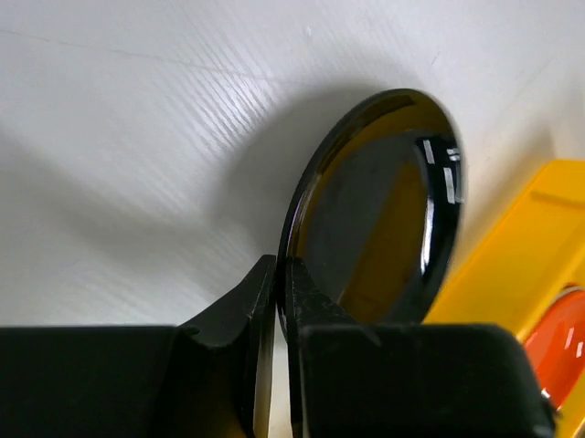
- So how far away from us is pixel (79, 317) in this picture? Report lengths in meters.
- About 0.139 meters from the camera.
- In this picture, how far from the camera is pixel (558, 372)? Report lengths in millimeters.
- It's 332 millimeters away.
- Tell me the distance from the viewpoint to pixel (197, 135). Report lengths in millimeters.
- I'd say 140 millimeters.
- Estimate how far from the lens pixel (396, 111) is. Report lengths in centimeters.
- 17.0 centimeters, roughly.
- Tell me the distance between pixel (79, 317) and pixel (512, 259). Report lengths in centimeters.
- About 25.2 centimeters apart.
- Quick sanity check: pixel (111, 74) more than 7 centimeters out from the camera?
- Yes.
